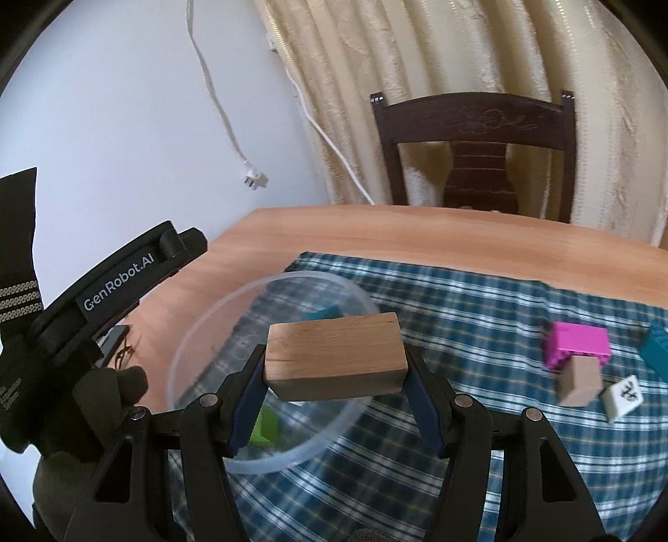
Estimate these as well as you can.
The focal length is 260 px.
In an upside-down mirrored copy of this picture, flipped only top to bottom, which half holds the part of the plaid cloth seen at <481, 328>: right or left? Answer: right
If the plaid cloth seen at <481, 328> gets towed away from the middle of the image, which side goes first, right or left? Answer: right
